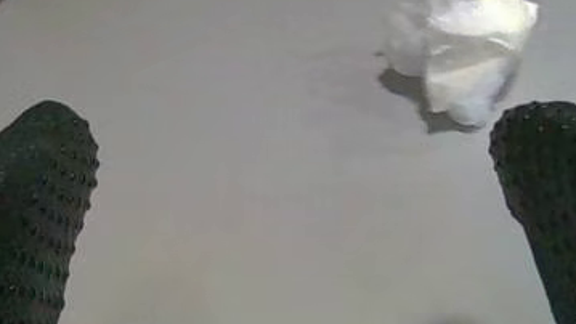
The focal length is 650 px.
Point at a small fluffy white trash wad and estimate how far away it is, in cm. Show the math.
Position in the image: (459, 40)
Opposite edges: (400, 5), (516, 67)
Size in the image = √((516 − 400)² + (67 − 5)²) = 132 px
Actual size ≈ 4.8 cm
Distance = focal length × actual size / size in the image = 650 × 4.8 / 132 = 23.6 cm
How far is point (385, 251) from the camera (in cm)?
18.3
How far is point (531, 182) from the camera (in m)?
0.092
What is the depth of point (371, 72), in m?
0.272
